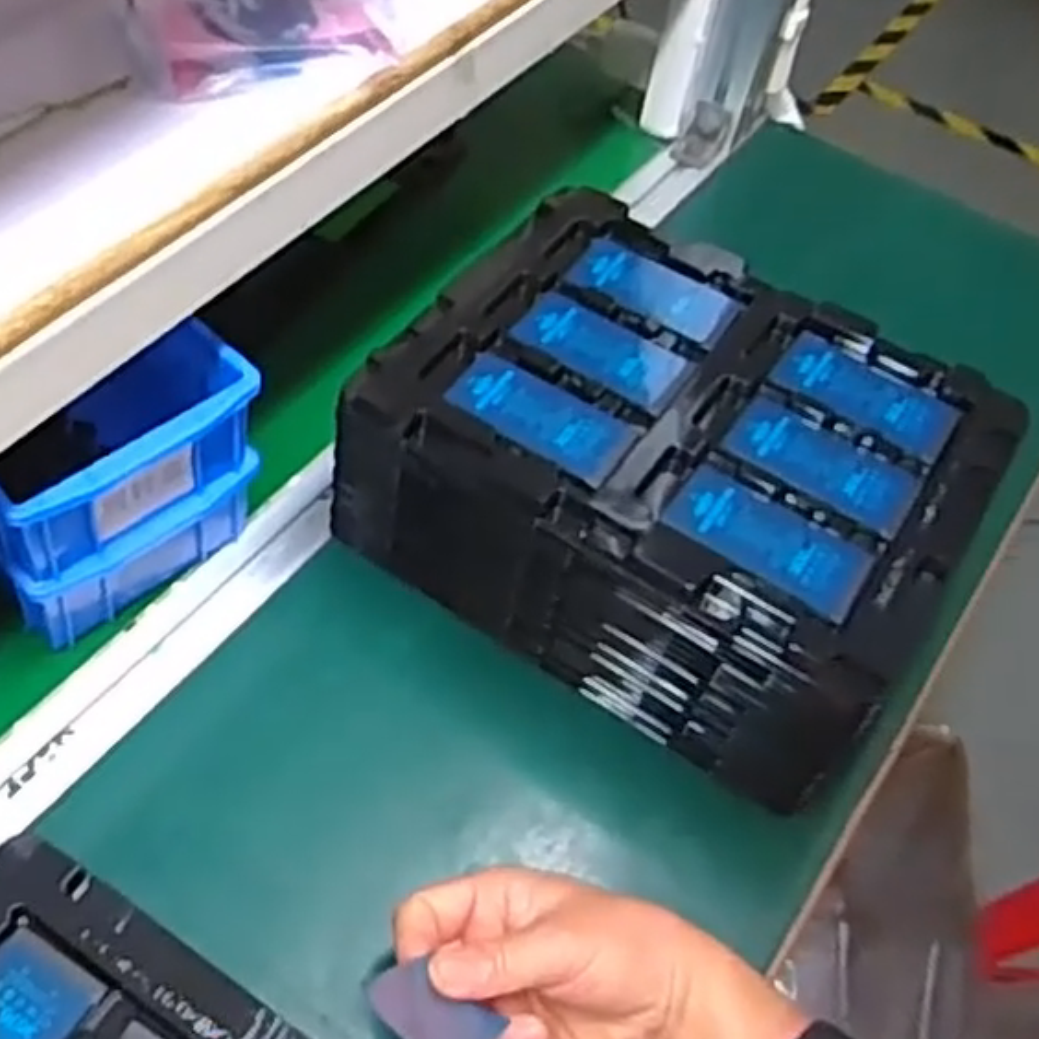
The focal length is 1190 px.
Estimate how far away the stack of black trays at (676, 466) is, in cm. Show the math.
Opposite edges: (375, 352), (904, 676)
True size: about 32.3 cm
Size in the image = sqrt((904 - 375)^2 + (676 - 352)^2) = 620 px
Depth = focal length * true size / size in the image = 1190 * 32.3 / 620 = 62.0 cm
